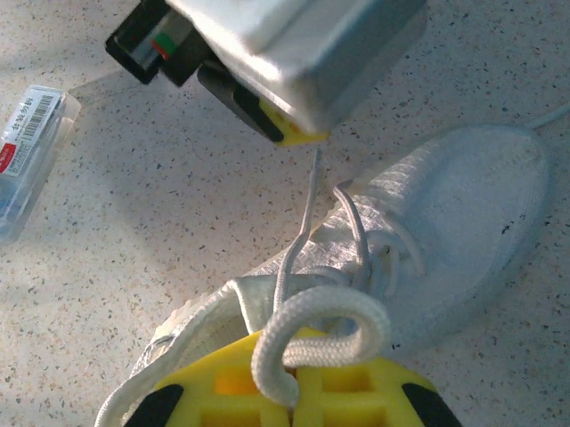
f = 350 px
Pixel (261, 212) and pixel (114, 85): which one is nearer to the camera?
=> pixel (261, 212)
camera to pixel (149, 57) distance pls
Report lengths in mm. Number only.
=> 122
Find the depth of pixel (129, 265). Report lengths in mm. Number only.
=> 237
From where this photo was taken, how far away is pixel (227, 351), in mm? Number only.
=> 77
Depth check: is pixel (411, 172) in front of pixel (123, 302) from the camera's point of view? True or false?
=> True.
Report the point-to-point distance between pixel (129, 265) and pixel (261, 212). Report lengths in mm. Number only.
=> 98
Could you work out the distance between pixel (114, 85) and pixel (411, 172), in mm? Number only.
=> 250
